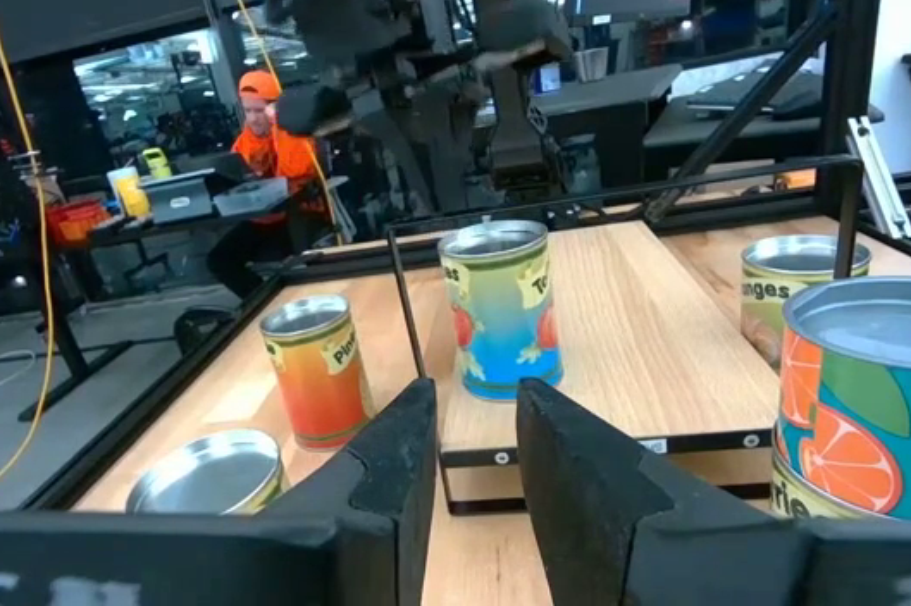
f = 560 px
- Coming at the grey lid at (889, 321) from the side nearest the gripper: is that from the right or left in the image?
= left
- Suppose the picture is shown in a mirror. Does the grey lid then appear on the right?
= no
